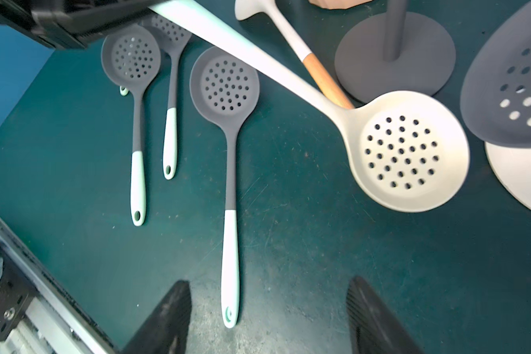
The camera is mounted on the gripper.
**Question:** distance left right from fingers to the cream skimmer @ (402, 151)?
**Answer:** right: 137 mm

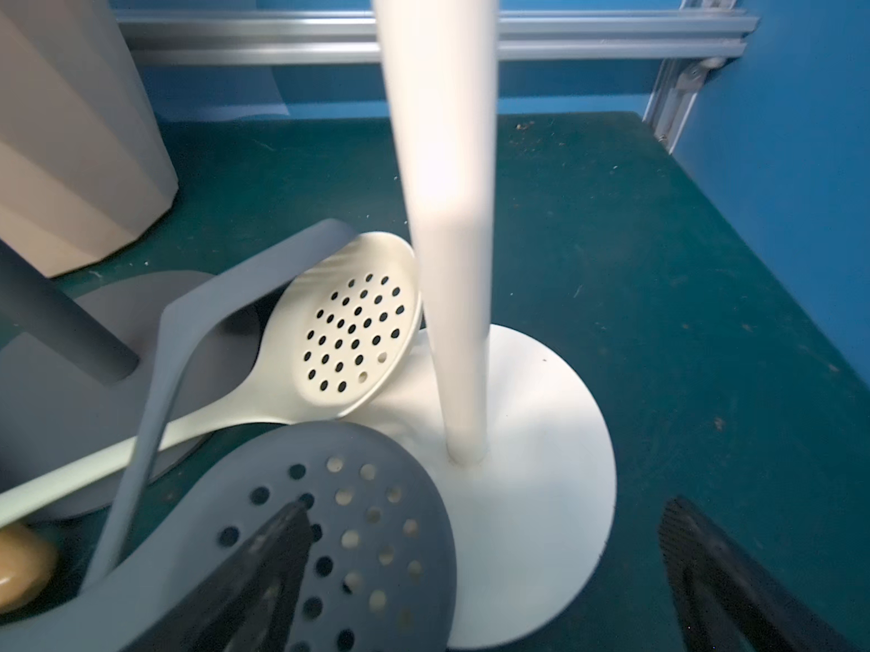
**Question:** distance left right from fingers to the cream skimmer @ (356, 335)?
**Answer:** left: 61 mm

